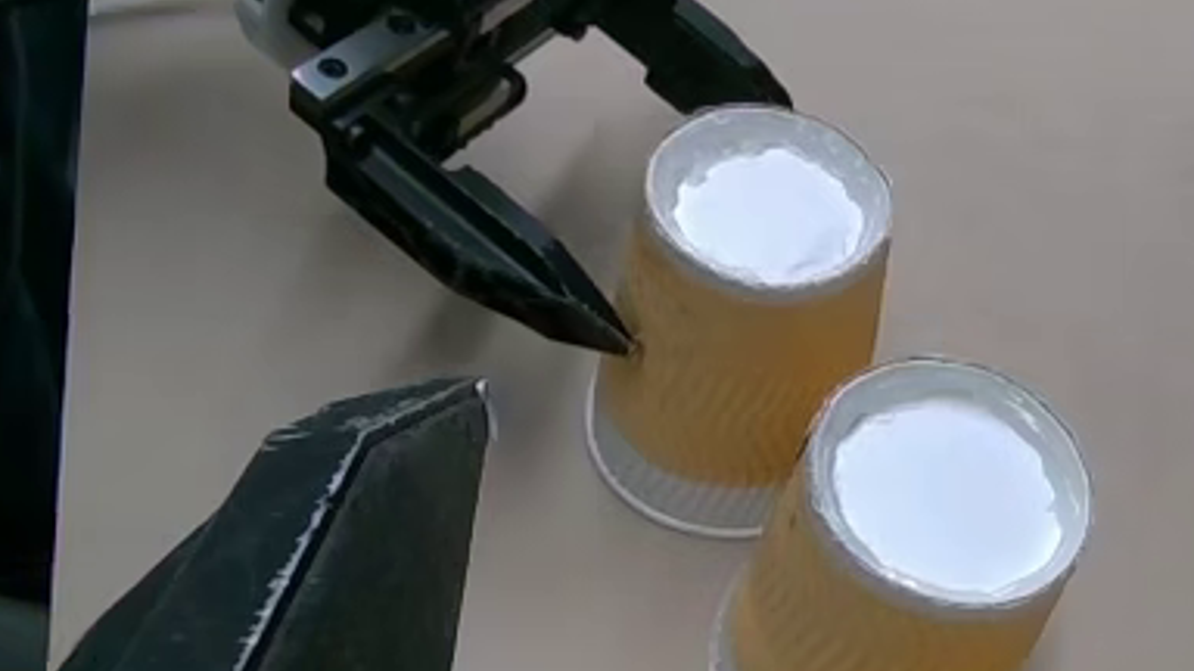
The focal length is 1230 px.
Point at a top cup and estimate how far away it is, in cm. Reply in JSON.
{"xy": [763, 237], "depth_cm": 25.8}
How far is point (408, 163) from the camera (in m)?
0.267
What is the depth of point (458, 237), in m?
0.264
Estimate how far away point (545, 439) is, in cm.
31.5
